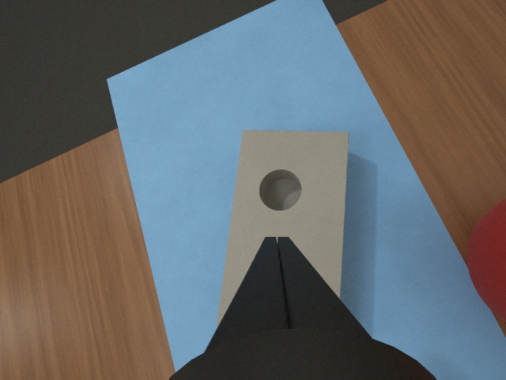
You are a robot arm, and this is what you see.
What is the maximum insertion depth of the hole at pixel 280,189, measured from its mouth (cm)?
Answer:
about 3.1 centimetres
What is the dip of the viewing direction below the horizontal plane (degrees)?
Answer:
about 71°
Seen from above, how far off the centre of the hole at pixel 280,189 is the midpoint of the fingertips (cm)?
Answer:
about 6.4 centimetres
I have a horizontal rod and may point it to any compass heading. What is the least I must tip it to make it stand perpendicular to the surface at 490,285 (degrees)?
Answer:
about 3°
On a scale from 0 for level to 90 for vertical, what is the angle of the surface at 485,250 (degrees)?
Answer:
about 88°
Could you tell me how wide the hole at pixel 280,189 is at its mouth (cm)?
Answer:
about 3.9 centimetres
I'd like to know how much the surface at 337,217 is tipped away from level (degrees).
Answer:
about 0°
